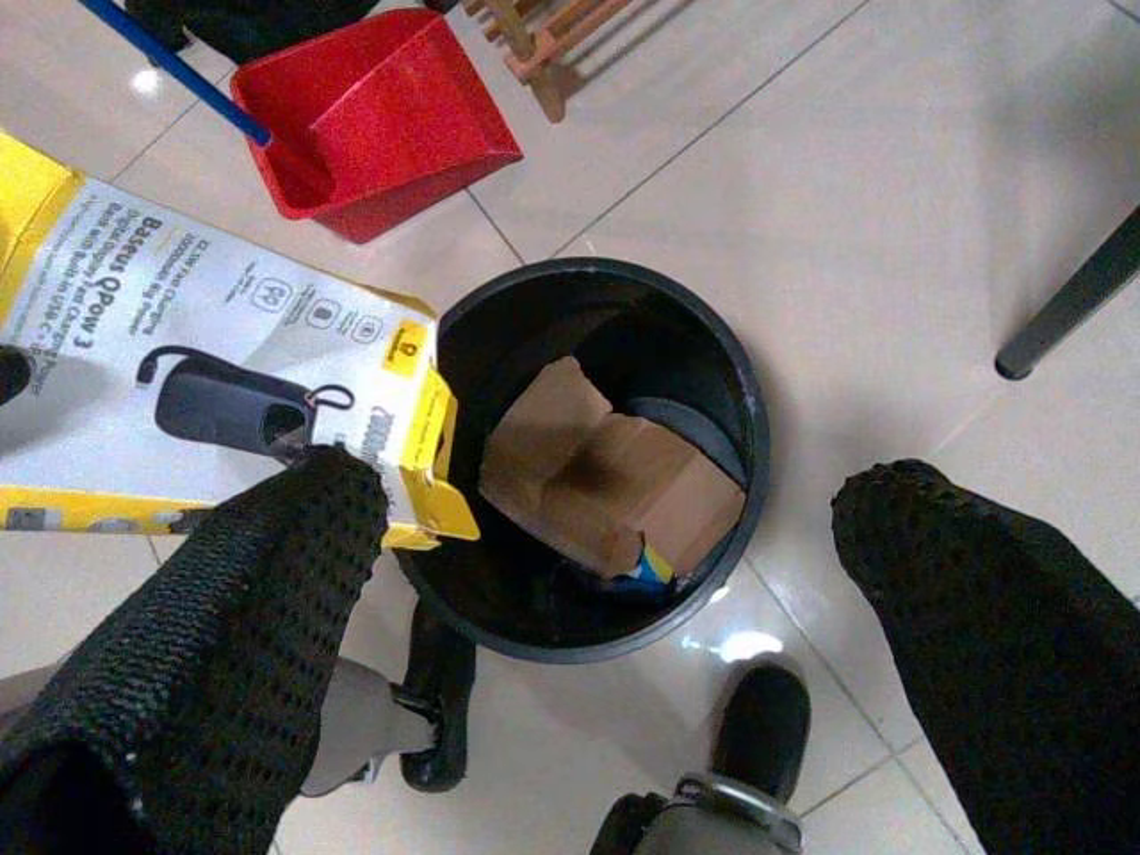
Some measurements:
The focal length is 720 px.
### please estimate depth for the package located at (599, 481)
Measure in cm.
about 60.9 cm

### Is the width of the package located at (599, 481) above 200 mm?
no

